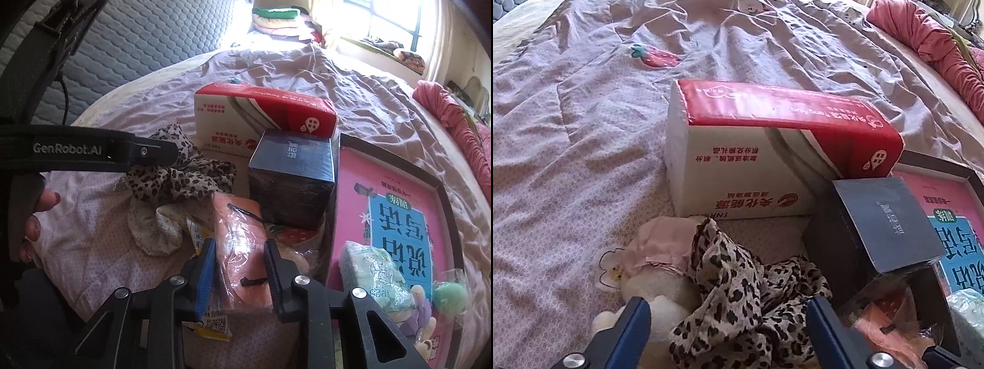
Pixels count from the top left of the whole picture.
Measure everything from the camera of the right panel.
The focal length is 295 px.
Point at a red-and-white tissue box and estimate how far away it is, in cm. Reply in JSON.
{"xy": [757, 149], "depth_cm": 17.2}
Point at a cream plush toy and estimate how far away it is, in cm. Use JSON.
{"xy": [656, 297], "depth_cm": 13.8}
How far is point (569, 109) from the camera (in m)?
0.249
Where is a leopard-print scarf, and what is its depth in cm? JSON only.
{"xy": [733, 311], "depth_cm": 11.6}
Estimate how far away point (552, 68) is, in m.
0.278
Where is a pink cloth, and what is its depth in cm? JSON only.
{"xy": [661, 247], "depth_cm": 15.8}
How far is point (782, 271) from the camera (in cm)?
16.2
